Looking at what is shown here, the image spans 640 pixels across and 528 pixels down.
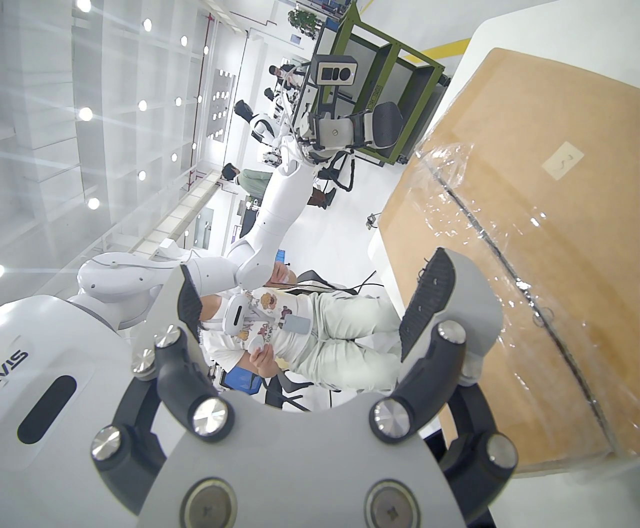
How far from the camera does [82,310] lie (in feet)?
1.124

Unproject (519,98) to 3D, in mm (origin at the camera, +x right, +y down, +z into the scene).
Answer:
(169, -127, 175)

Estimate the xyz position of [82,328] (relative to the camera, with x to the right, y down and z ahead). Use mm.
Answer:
(-289, 92, 288)

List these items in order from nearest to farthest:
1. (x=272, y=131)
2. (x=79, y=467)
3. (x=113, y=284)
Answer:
(x=79, y=467), (x=113, y=284), (x=272, y=131)

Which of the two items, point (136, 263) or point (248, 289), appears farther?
point (248, 289)

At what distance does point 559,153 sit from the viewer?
14.0 centimetres

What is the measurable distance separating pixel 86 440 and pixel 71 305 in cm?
18.0

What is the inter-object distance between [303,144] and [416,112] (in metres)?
1.584

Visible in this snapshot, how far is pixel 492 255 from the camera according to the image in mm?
176

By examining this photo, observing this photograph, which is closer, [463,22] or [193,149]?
[463,22]

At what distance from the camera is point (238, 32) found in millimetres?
5346

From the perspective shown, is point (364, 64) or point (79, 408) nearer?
point (79, 408)

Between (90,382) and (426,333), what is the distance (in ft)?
1.182

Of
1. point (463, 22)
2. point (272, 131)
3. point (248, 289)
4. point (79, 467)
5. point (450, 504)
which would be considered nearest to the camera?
point (450, 504)

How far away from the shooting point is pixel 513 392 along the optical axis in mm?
141

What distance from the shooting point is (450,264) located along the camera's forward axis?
0.086 metres

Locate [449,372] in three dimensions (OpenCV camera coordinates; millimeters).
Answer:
(38, 32, 63)

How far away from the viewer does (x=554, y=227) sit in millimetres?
137

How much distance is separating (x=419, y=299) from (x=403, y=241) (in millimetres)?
227

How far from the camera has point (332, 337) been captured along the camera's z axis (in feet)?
2.952

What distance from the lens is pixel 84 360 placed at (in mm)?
261

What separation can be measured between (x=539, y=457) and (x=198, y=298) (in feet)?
0.672

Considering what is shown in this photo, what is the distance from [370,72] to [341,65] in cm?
155.7
